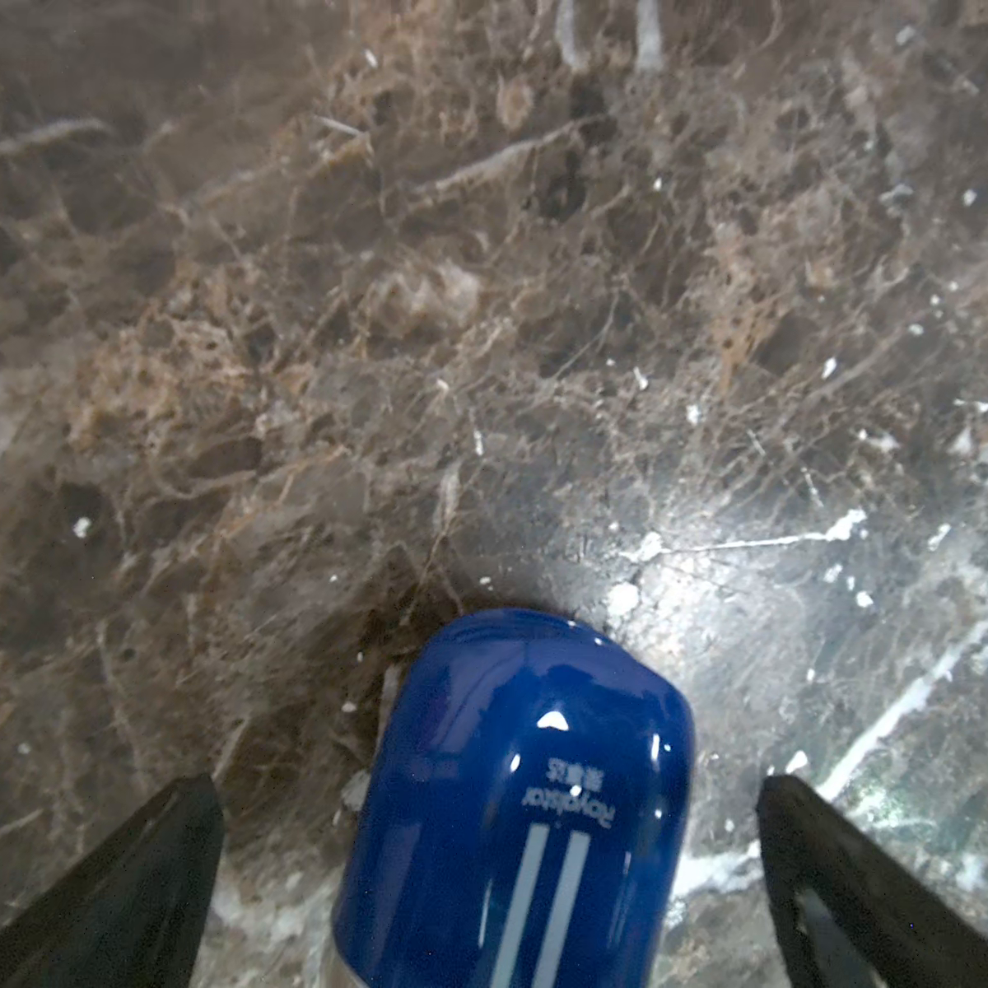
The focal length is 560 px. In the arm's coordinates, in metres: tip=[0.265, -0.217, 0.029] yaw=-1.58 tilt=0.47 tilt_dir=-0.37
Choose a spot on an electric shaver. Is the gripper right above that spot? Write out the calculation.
Electric shaver: pixel (520, 805)
Spot straight below the gripper: (484, 804)
Offset right in the picture ≈ 0.004 m
Offset up in the picture ≈ 0.005 m
Picture right, in the arm's axes = (cos(yaw), sin(yaw)) = (cos(-1.58), sin(-1.58)) = (-0.009, -1.000)
Picture up, in the arm's axes = (-sin(yaw), cos(yaw)) = (1.000, -0.009)
Move = offset right × picture right + offset up × picture up = 0.004 × (-0.009, -1.000) + 0.005 × (1.000, -0.009) = (0.005, -0.004) m
Target = tip + move = (0.265, -0.217) + (0.005, -0.004) = (0.270, -0.221) m
Length of the move = √(0.005² + (-0.004)²) = 0.006 m
Lined up (within 0.02 m)? 0.006 < 0.02, so yes
